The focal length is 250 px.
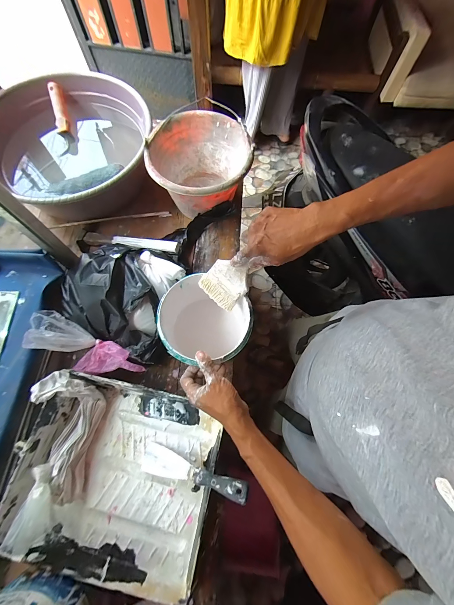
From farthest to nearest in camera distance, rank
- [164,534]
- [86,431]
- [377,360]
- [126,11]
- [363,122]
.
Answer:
[126,11] > [363,122] > [86,431] > [164,534] > [377,360]

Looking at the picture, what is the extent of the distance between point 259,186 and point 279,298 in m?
0.827

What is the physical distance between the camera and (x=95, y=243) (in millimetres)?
653

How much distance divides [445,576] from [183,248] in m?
0.643

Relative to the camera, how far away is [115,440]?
19.93 inches

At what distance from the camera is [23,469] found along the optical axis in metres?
0.455

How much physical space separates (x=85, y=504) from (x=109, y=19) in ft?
6.836

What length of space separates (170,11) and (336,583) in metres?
2.079

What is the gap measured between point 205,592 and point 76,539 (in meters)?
0.254

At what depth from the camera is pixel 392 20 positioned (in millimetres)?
1437

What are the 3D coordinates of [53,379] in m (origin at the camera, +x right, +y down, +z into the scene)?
(-0.335, 0.149, 0.484)

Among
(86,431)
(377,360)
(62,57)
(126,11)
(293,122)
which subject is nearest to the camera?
(377,360)

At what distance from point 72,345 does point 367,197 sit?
56.2 centimetres

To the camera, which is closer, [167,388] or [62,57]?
[167,388]

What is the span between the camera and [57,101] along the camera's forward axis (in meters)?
0.673

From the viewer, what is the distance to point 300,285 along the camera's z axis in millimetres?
1114

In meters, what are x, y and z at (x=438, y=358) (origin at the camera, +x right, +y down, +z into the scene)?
(0.194, 0.051, 0.230)

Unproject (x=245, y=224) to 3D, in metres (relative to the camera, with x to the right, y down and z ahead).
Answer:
(0.119, -0.508, 1.637)

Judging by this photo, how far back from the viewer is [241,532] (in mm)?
1043

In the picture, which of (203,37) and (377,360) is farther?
(203,37)

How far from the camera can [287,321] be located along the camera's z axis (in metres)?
1.381

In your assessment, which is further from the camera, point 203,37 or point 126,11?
point 126,11

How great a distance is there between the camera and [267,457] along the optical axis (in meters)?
0.325
